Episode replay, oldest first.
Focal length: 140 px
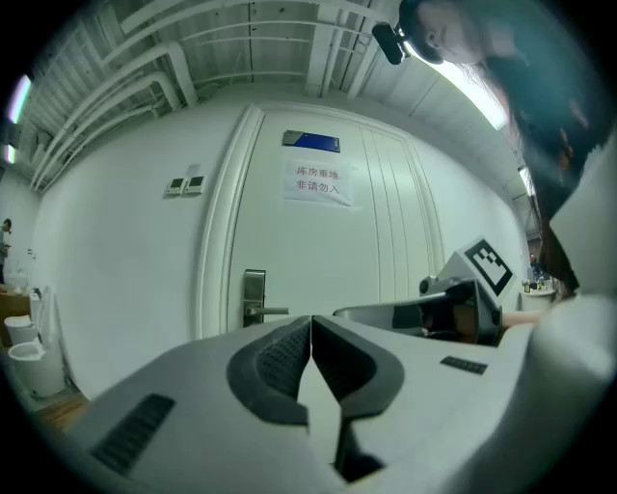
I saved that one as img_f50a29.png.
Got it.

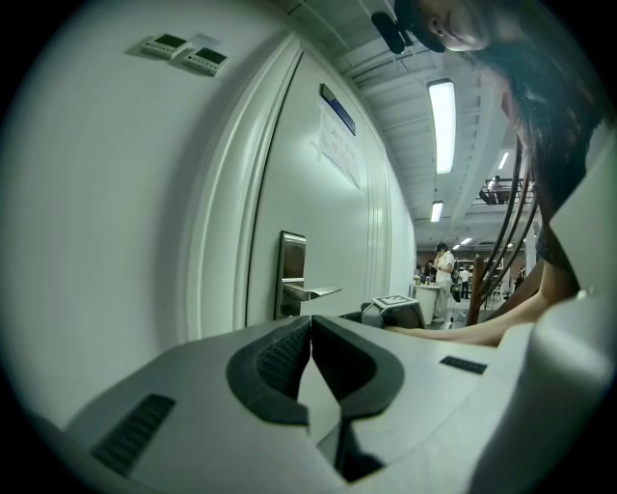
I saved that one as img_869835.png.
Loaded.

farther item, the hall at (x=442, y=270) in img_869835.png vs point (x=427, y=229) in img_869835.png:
point (x=427, y=229) in img_869835.png
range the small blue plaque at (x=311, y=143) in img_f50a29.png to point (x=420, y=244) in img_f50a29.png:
72.9 cm
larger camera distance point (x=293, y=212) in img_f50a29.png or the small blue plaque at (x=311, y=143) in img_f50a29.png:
the small blue plaque at (x=311, y=143) in img_f50a29.png
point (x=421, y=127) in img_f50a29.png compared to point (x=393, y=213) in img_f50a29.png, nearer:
point (x=393, y=213) in img_f50a29.png
